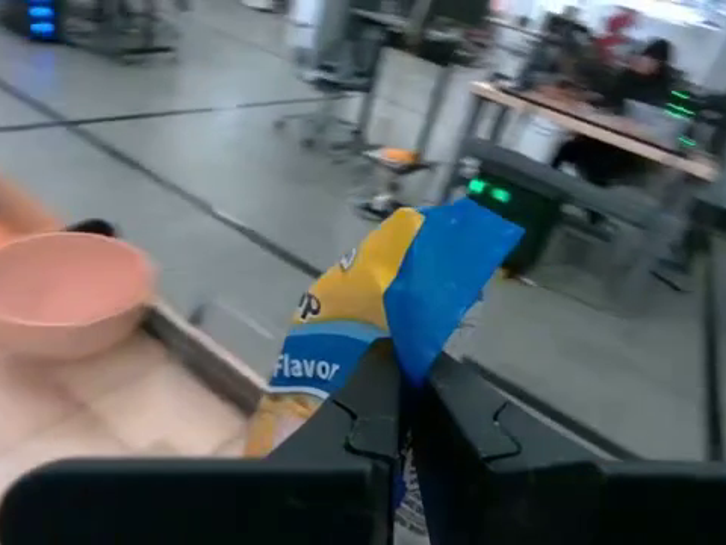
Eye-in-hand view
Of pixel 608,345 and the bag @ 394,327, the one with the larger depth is pixel 608,345.
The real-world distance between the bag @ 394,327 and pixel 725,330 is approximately 3.45 m.
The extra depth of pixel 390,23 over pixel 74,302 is 2.62 m.
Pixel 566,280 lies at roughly 2.85 m from the camera.
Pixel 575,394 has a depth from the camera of 2.01 m.
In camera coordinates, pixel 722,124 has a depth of 2.76 m.
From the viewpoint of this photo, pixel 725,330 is 2.83 m away.
